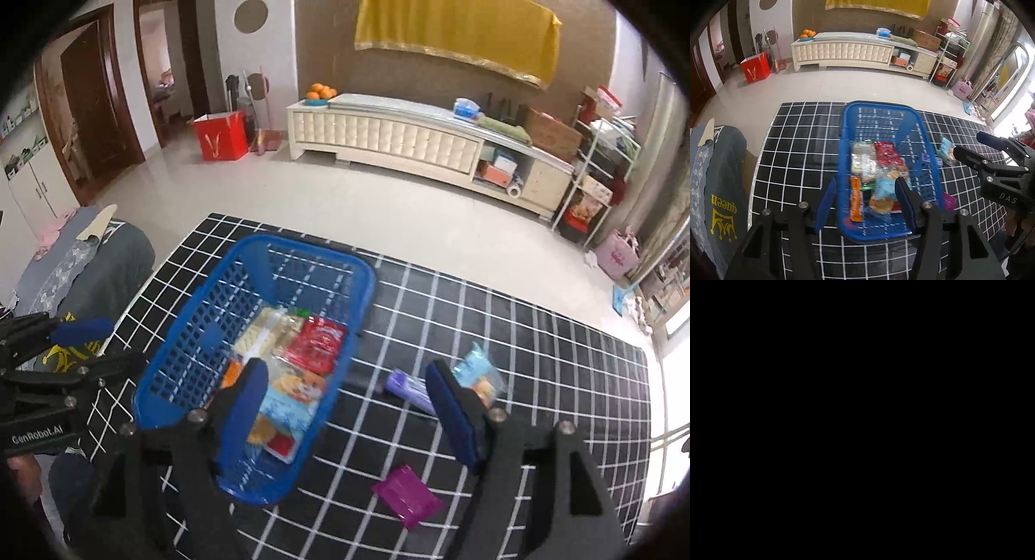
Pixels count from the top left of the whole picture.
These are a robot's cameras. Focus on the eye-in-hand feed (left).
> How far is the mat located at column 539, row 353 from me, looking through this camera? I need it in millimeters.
Close to 339 millimeters.
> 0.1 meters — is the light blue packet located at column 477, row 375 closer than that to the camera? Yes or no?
no
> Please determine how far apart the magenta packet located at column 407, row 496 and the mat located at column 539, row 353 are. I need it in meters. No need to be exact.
About 0.30 meters, straight-line.
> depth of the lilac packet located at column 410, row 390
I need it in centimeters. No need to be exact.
Depth: 30 centimeters.
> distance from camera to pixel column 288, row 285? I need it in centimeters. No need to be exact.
Depth: 41 centimeters.
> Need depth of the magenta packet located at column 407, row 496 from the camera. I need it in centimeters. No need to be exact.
I'd say 23 centimeters.
